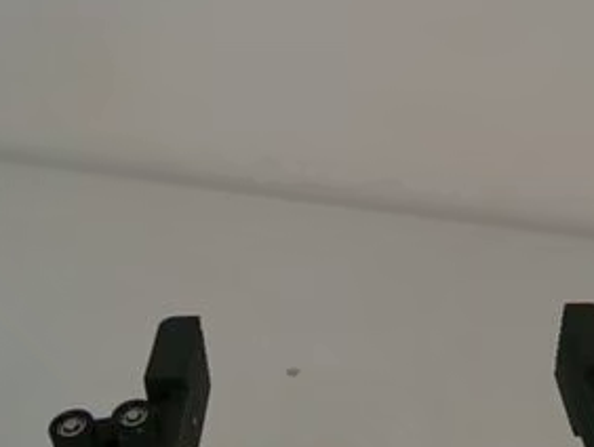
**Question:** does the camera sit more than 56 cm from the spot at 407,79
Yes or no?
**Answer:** no

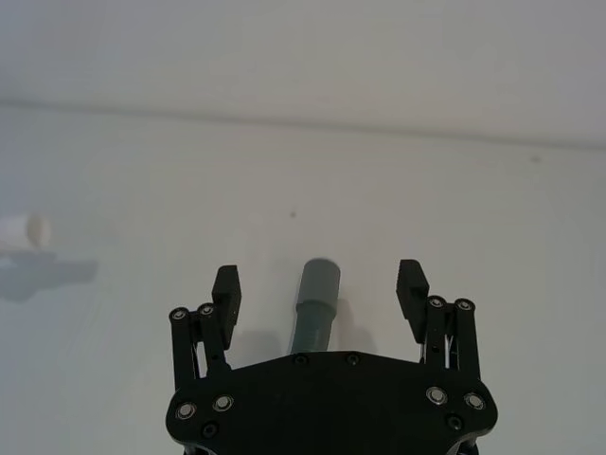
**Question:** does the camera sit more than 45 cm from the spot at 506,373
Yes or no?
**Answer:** no

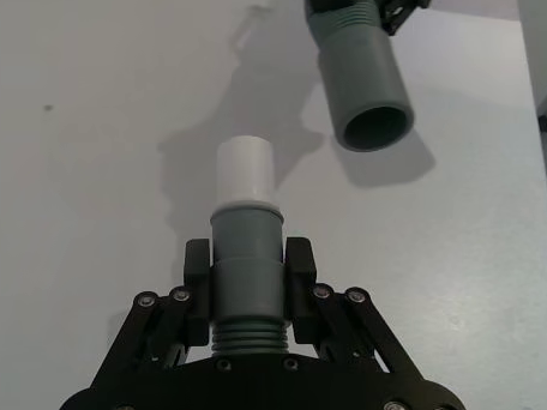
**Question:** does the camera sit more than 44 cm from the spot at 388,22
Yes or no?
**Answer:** no

